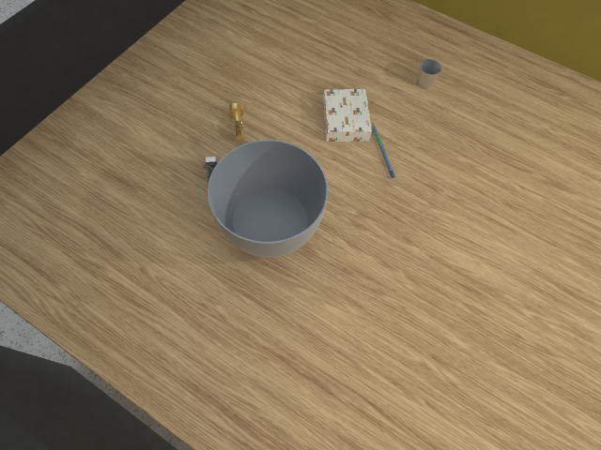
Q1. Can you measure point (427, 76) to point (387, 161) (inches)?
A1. 9

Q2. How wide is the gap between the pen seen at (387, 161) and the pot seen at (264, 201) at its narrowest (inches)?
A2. 7

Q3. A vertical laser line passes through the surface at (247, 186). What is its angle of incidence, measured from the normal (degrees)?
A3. 65

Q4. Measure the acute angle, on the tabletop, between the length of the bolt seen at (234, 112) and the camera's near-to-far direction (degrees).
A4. 15

